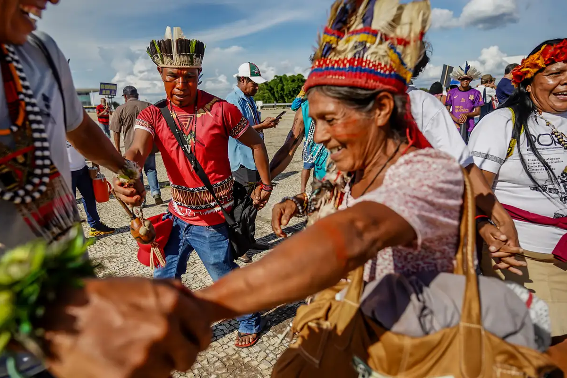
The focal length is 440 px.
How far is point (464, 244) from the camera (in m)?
1.146
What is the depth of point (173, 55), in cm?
215.8
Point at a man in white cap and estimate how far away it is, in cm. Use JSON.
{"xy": [253, 118], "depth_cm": 410.1}
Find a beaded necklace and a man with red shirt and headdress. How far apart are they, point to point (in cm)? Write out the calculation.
Beaded necklace: at (188, 124), depth ~ 217.4 cm
Man with red shirt and headdress: at (209, 154), depth ~ 217.4 cm
Offset across the image ~ 17.9 cm
Depth offset = 217.4 - 217.4 = 0.0 cm
Total distance = sqrt(offset across the image**2 + depth offset**2) = sqrt(17.9**2 + 0.0**2) = 17.9 cm
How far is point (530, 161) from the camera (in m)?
1.777
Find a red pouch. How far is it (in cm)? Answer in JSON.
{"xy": [157, 245], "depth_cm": 210.0}
